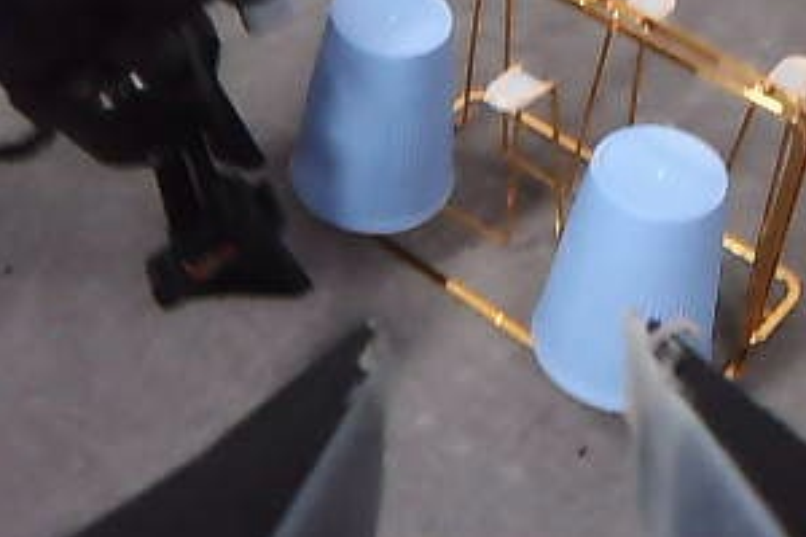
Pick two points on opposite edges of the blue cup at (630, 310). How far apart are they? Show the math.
True span ≈ 12.5 cm
Edge pixels: (596, 407), (692, 139)
Span in pixels = sqrt((692 - 596)^2 + (407 - 139)^2) = 285 px
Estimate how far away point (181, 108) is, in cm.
49.5
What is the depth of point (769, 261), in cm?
54.1
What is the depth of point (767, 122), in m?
0.72
